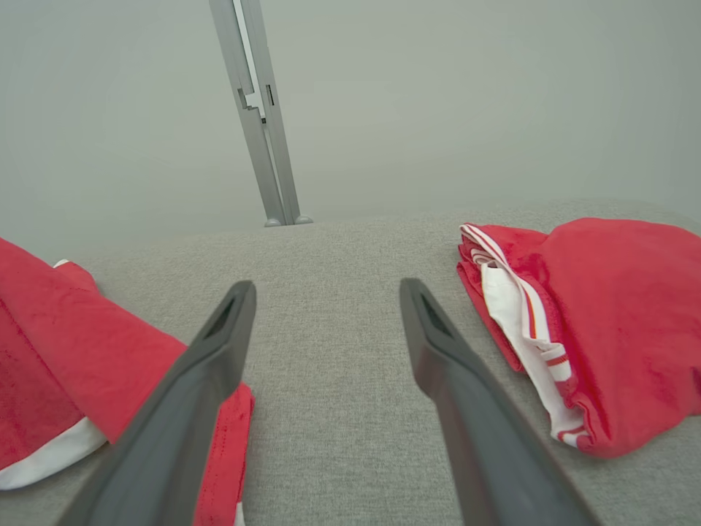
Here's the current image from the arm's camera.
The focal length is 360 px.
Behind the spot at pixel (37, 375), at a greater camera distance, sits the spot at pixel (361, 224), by 25.3 cm.
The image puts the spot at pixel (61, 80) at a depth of 62.2 cm.
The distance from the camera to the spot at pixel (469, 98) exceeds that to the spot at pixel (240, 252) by 23.7 cm.
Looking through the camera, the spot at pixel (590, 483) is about 18.9 cm away.
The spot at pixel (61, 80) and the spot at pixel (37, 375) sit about 68.9 cm from each other.
